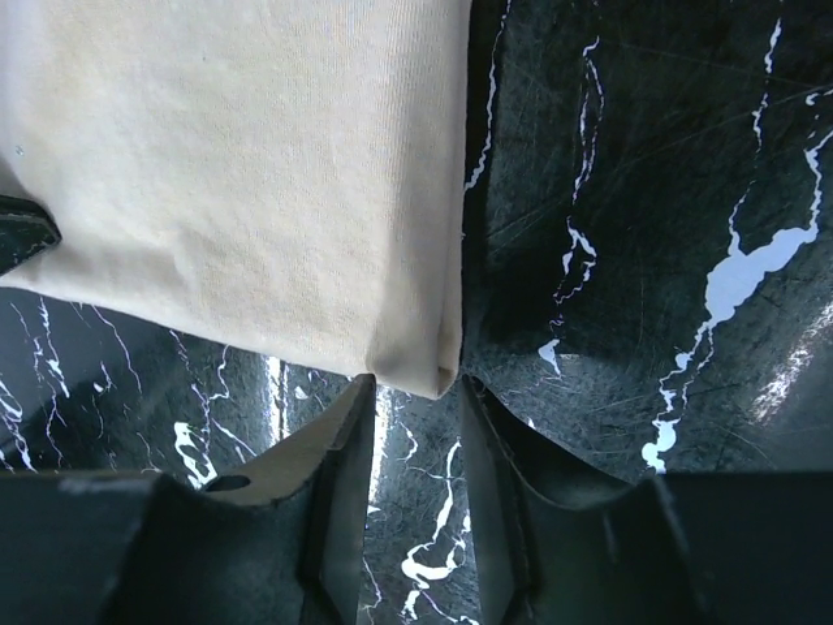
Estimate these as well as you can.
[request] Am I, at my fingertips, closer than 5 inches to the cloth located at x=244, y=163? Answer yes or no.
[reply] yes
